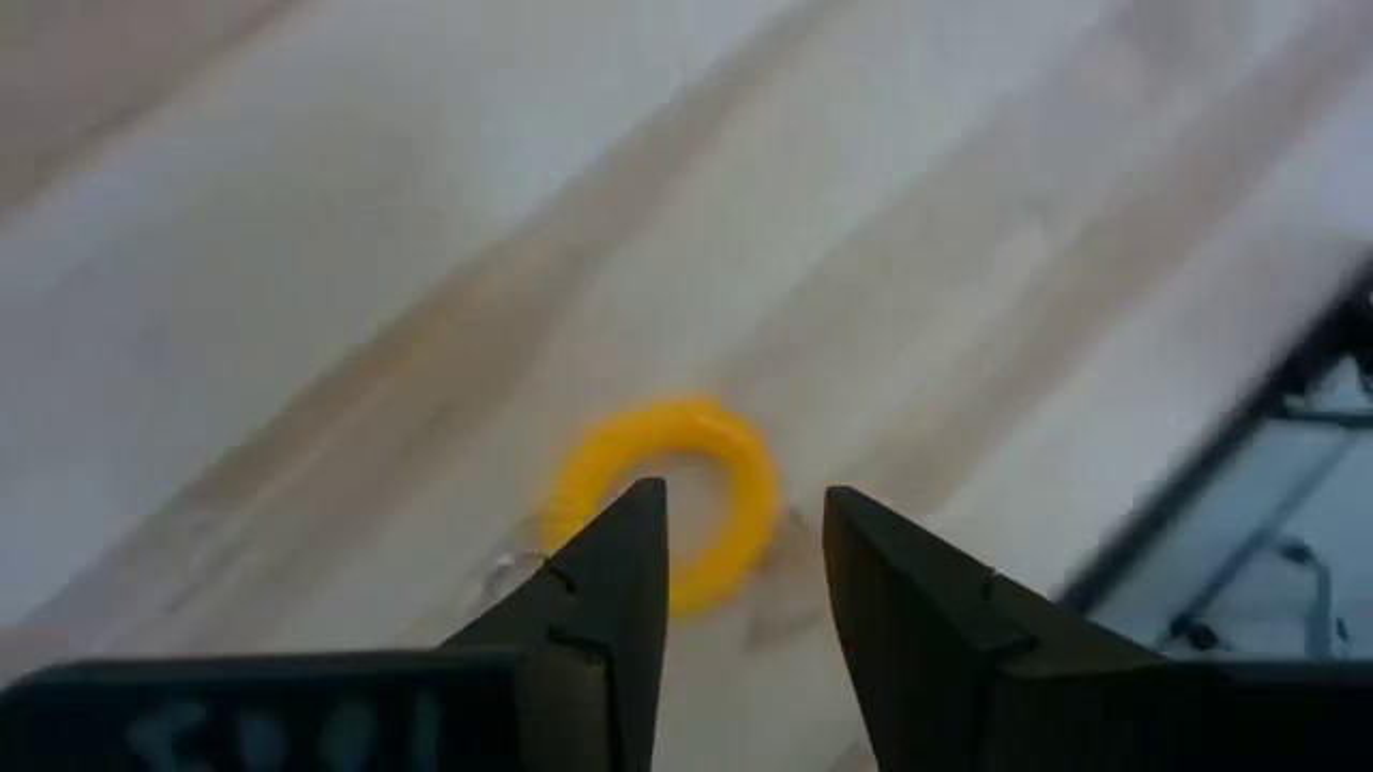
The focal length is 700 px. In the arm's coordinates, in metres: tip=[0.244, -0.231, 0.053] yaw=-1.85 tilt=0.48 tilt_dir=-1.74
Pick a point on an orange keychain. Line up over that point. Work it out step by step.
Orange keychain: at (689, 425)
Where the gripper would land: (645, 428)
Error right in the image ≈ 0.009 m
Error up in the image ≈ 0.000 m
Image right, in the arm's axes = (cos(yaw), sin(yaw)) = (cos(-1.85), sin(-1.85)) = (-0.276, -0.961)
Image up, in the arm's axes = (-sin(yaw), cos(yaw)) = (0.961, -0.276)
Move = error right · image right + error up · image up = 0.009 · (-0.276, -0.961) + 0.000 · (0.961, -0.276) = (-0.002, -0.009) m
New position = tip + move = (0.244, -0.231) + (-0.002, -0.009) = (0.242, -0.240) m
Length of the move = √((-0.002)² + (-0.009)²) = 0.009 m
Lined up already (within 0.02 m)? 0.009 < 0.02, so yes
